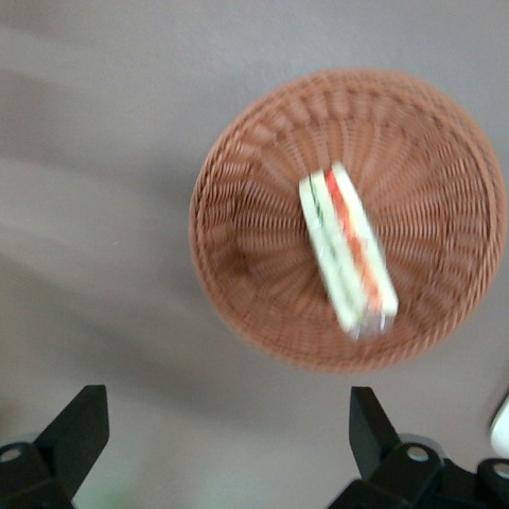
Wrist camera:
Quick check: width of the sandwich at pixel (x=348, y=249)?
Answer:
5 centimeters
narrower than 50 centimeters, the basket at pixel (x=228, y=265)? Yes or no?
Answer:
yes
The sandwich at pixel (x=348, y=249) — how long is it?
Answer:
16 centimeters
